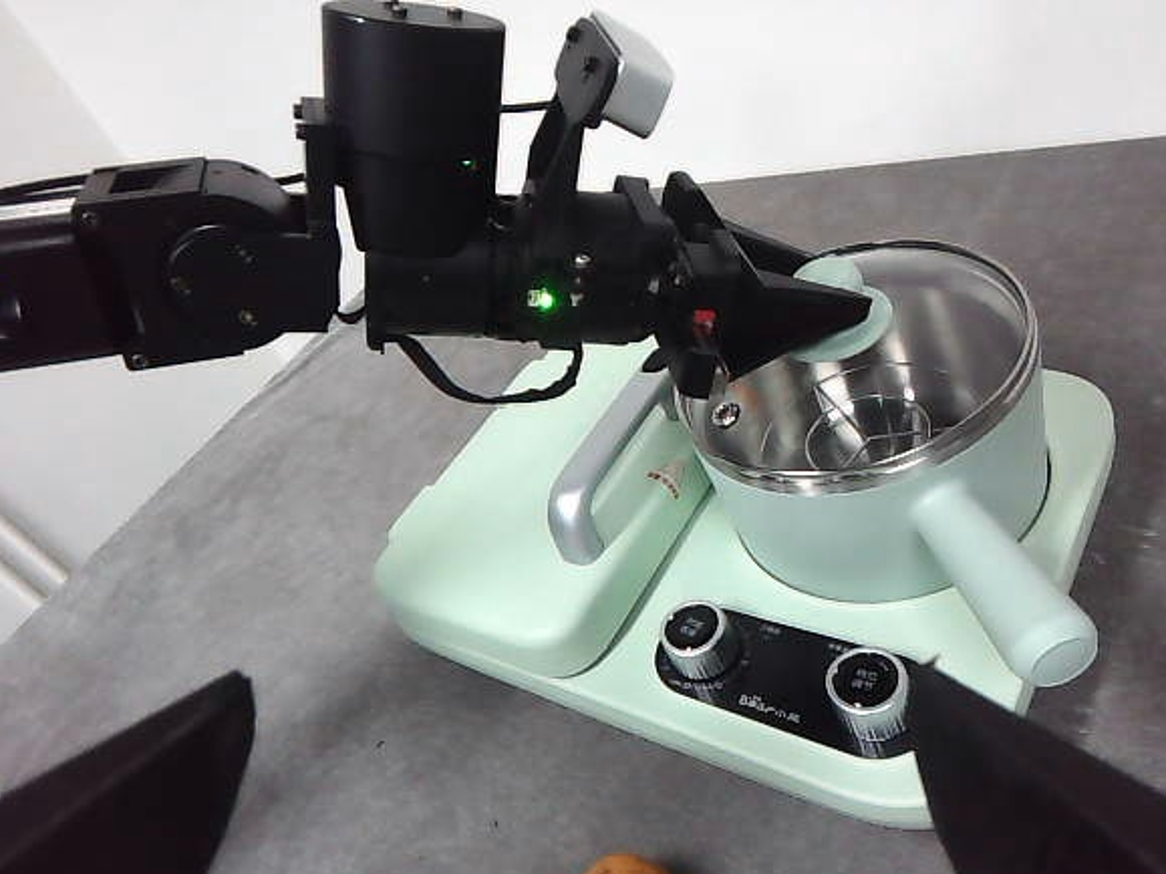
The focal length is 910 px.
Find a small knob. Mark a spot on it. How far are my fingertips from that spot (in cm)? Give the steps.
Where the fingertips would meet: at (587, 698), depth ≈ 12.3 cm
Small knob: at (699, 643), depth ≈ 42.3 cm
Ahead = object depth − fingertip depth = 42.3 − 12.3 = 30.0 cm
Right of the fingertips ≈ 5.5 cm
Down from the fingertips ≈ 4.6 cm
Distance = √(ahead² + right² + down²) = √(30.0² + 5.5² + 4.6²) = 30.8 cm
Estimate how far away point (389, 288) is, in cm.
33.1
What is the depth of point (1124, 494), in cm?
46.8
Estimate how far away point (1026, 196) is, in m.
0.671
